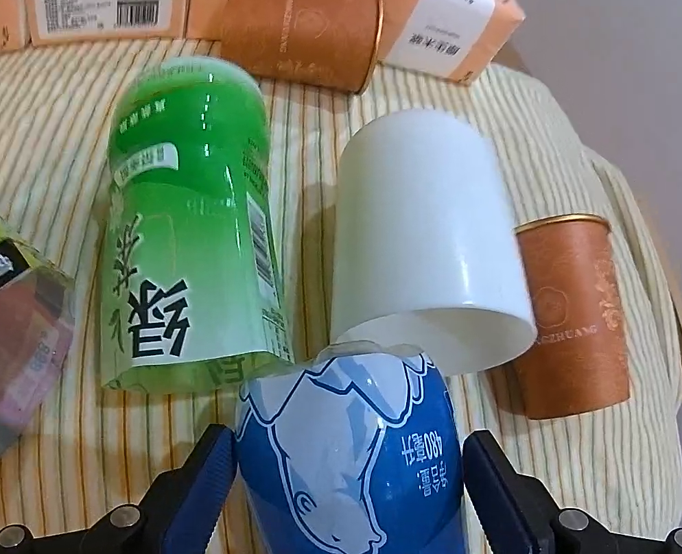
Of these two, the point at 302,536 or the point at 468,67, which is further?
the point at 468,67

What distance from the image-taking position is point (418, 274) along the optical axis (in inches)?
4.96

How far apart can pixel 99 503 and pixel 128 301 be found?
0.08 meters

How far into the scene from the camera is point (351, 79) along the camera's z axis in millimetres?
228

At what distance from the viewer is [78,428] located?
0.427 feet

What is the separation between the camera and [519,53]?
1156 mm

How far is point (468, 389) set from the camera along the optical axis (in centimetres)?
19.0

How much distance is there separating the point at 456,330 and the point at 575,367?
2.72 inches

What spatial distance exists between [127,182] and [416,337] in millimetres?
109

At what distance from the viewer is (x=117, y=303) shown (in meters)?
0.11

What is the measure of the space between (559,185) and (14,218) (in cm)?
35.2

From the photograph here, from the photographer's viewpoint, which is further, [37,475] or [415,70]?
[415,70]

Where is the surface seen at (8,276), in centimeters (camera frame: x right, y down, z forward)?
(-8.4, -0.3, 8.3)

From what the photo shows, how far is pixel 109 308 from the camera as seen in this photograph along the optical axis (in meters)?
0.12

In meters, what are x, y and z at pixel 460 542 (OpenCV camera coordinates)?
(0.033, 0.073, 0.097)

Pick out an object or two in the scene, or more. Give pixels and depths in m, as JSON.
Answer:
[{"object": "white cup", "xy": [427, 244], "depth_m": 0.130}, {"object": "striped cloth", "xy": [74, 470], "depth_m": 0.122}, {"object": "green cup", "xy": [194, 237], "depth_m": 0.116}]

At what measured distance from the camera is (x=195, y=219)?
119mm

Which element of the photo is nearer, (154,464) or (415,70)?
(154,464)
